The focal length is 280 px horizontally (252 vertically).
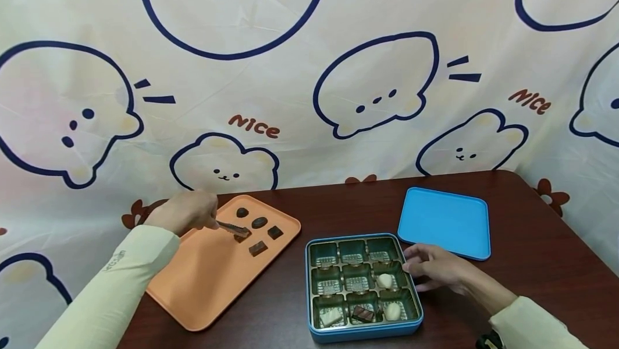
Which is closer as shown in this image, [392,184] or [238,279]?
[238,279]

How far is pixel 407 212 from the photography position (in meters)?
0.624

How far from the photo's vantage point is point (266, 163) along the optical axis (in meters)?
0.679

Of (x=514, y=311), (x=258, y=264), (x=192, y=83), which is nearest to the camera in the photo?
(x=514, y=311)

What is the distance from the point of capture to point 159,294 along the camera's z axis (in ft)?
1.765

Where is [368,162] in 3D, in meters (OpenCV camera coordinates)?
(0.153, -0.036, 0.710)

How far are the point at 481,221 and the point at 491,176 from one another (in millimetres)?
215

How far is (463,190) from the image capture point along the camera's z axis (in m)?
0.687

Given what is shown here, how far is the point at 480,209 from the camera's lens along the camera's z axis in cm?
61.0

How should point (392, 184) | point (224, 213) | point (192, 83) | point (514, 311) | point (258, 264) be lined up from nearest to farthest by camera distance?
point (514, 311), point (192, 83), point (258, 264), point (224, 213), point (392, 184)

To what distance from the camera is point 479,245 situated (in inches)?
21.60

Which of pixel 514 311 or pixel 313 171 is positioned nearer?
pixel 514 311

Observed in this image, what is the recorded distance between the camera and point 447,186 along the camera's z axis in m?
0.709

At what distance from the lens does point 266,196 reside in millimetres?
755

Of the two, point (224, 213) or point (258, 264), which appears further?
point (224, 213)

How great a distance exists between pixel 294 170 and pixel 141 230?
0.378m

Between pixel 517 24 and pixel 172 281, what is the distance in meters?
0.833

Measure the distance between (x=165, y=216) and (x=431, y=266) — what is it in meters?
0.411

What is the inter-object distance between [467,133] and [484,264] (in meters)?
0.327

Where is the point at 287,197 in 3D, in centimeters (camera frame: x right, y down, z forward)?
(-5.9, 6.8, 75.4)

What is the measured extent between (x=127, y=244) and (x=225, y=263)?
0.800 feet

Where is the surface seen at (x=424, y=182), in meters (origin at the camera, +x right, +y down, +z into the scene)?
(0.316, 0.023, 0.745)

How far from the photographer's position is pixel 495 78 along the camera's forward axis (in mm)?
545
